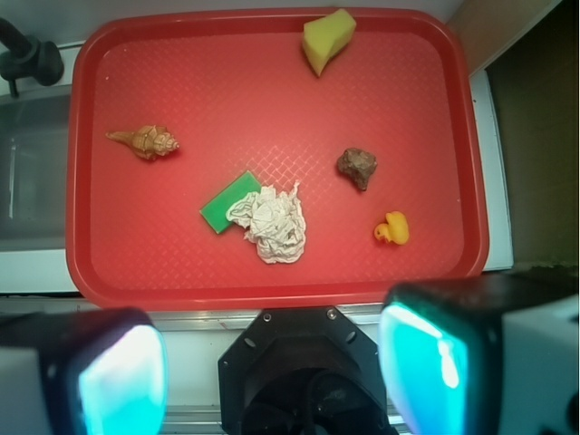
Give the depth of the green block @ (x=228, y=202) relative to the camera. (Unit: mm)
278
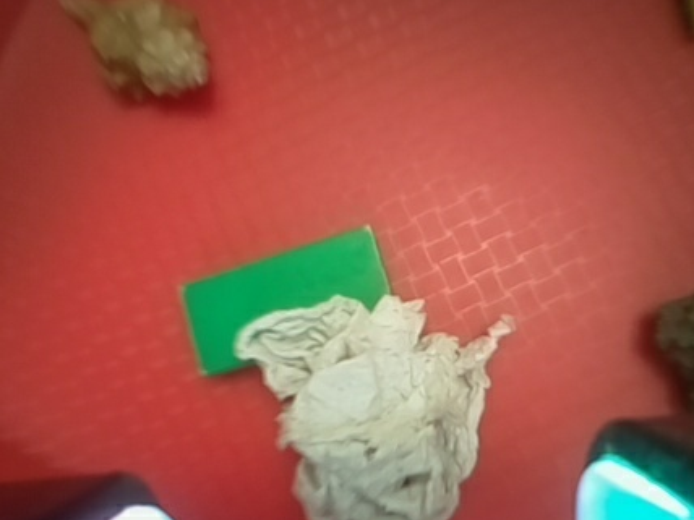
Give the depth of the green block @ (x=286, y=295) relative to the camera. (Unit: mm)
156
